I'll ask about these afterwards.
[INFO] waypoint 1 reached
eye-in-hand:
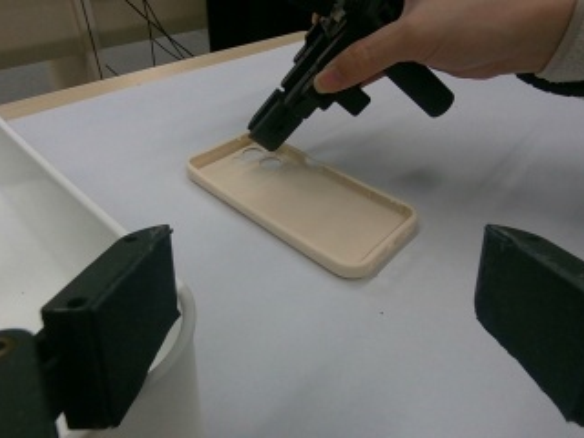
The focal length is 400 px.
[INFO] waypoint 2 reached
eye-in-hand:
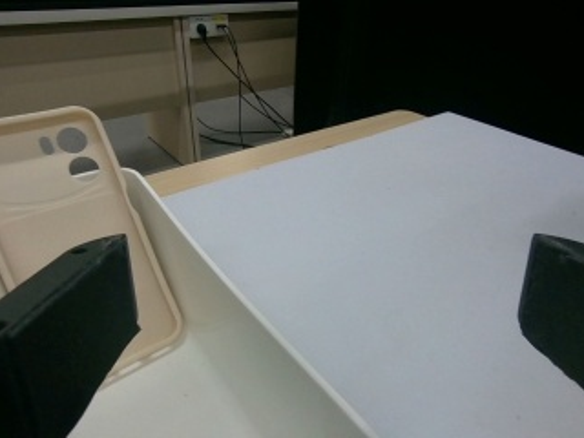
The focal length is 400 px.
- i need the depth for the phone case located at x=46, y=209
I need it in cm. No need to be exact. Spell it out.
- Twenty-five centimetres.
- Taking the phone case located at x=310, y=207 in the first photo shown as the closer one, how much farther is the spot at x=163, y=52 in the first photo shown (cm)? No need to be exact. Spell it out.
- One hundred forty-six centimetres.
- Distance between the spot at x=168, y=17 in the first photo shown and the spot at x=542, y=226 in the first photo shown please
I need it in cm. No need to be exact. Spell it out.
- One hundred eighty centimetres.
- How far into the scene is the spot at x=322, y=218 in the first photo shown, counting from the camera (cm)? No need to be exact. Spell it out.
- Twenty-eight centimetres.
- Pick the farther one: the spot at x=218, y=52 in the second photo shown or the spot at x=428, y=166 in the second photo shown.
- The spot at x=218, y=52 in the second photo shown.
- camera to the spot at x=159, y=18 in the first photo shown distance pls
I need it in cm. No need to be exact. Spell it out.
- One hundred sixty-seven centimetres.
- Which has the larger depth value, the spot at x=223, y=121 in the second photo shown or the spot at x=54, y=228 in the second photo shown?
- The spot at x=223, y=121 in the second photo shown.
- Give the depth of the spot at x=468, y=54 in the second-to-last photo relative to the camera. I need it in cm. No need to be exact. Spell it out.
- Twenty-four centimetres.
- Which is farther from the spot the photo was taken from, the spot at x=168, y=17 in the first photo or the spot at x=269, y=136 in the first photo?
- The spot at x=168, y=17 in the first photo.
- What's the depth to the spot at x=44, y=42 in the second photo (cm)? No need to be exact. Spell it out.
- One hundred thirty-five centimetres.
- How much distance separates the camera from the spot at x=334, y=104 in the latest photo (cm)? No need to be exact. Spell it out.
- One hundred fifty-nine centimetres.
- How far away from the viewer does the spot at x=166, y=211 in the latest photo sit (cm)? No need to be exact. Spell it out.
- Twenty-four centimetres.
